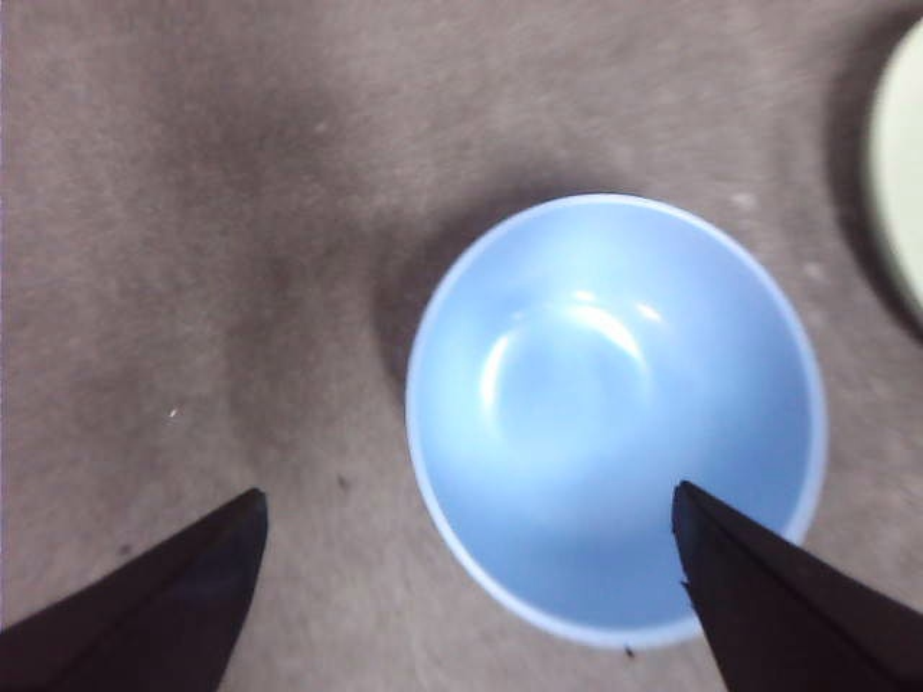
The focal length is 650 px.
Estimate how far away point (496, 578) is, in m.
0.19
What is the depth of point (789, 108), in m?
0.30
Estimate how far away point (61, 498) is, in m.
0.22
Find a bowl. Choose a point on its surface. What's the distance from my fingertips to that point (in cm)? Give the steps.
Where the fingertips would meet: pixel (477, 504), depth ≈ 12.3 cm
Bowl: pixel (616, 418), depth ≈ 25.1 cm
Ahead = object depth − fingertip depth = 25.1 − 12.3 = 12.8 cm
Right of the fingertips ≈ 5.4 cm
Down from the fingertips ≈ -0.2 cm
Total distance = √(ahead² + right² + down²) = √(12.8² + 5.4² + (-0.2)²) = 13.9 cm
